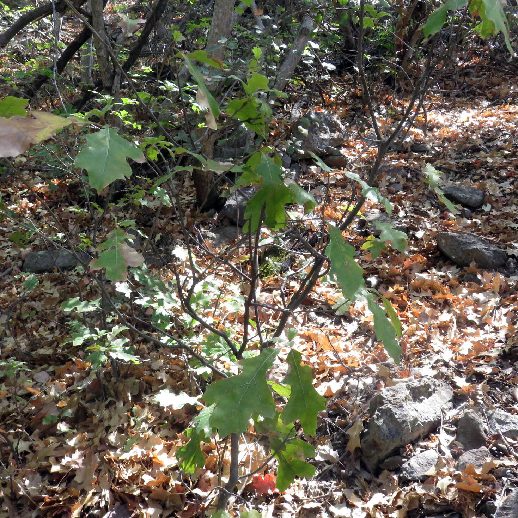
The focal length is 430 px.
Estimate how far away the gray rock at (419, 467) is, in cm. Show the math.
Endpoints: (430, 449), (409, 481)
Real size ~ 20.2 cm
Size in pixels = sqrt((430 - 409)**2 + (481 - 449)**2) = 38 px
Distance from the camera = focal length * real size / size in pixels = 430 * 20.2 / 38 = 228.6 cm
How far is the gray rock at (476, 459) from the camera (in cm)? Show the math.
Endpoints: (457, 463), (491, 454)
Real size ~ 18.0 cm
Size in pixels = sqrt((491 - 457)**2 + (463 - 454)**2) = 35 px
Distance from the camera = focal length * real size / size in pixels = 430 * 18.0 / 35 = 221.1 cm
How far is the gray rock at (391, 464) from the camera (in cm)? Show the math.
Endpoints: (380, 468), (406, 458)
Real size ~ 14.8 cm
Size in pixels = sqrt((406 - 380)**2 + (468 - 458)**2) = 28 px
Distance from the camera = focal length * real size / size in pixels = 430 * 14.8 / 28 = 227.3 cm
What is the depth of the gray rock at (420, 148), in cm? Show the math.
Endpoints: (409, 148), (431, 148)
Real size ~ 31.8 cm
Size in pixels = 431 - 409 = 22 px
Distance from the camera = focal length * real size / size in pixels = 430 * 31.8 / 22 = 621.5 cm
